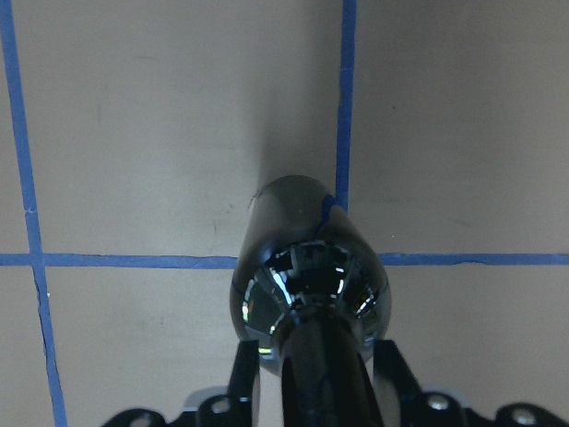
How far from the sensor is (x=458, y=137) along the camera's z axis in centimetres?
32.2

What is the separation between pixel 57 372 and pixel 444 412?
356 millimetres

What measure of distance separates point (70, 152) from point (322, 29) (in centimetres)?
20.5

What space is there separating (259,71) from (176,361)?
0.808 feet

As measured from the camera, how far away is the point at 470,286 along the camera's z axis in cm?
35.4

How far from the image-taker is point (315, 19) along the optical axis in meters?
0.298

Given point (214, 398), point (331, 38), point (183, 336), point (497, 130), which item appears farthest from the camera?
point (183, 336)

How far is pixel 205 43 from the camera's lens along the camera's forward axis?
0.300 meters

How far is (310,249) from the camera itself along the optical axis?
177 millimetres

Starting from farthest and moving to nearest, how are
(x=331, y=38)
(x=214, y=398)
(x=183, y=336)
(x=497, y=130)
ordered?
(x=183, y=336), (x=497, y=130), (x=331, y=38), (x=214, y=398)

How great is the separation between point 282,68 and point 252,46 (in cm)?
2.6

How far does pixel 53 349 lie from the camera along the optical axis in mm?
358

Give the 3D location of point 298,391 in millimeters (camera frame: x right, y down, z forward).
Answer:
(4, 51, 122)

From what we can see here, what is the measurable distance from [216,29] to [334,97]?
3.79 inches

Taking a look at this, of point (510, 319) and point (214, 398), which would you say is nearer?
point (214, 398)

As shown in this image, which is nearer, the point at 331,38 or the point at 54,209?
the point at 331,38

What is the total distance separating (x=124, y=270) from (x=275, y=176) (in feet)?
0.469

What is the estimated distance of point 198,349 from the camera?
36.1cm

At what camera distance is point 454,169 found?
1.078ft

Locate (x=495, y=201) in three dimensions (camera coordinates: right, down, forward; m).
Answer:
(0.166, -0.009, 0.336)

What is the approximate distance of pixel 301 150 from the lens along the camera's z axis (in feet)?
1.055

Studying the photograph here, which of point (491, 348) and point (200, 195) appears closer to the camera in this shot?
point (200, 195)

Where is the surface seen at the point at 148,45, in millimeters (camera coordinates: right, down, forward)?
(-96, -118, 300)
